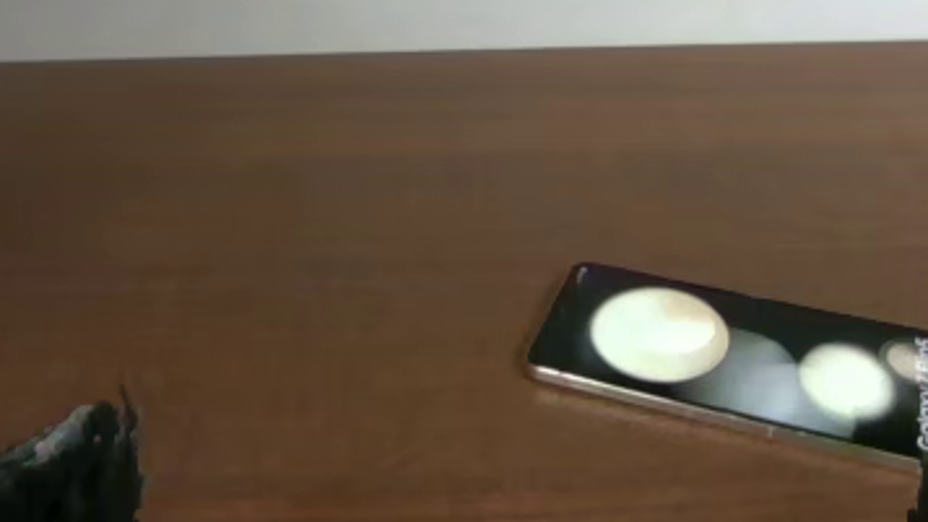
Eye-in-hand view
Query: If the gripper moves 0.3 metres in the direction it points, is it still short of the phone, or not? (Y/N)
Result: N
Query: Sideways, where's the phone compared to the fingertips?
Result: 0.092 metres to the right
